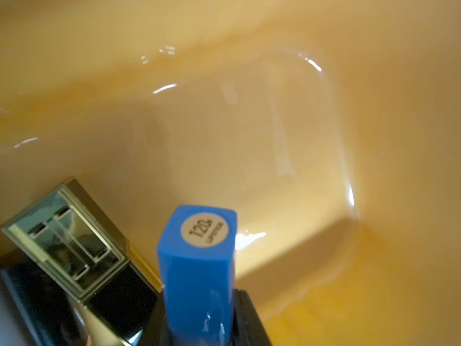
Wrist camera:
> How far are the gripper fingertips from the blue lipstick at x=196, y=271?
approx. 1.9 in
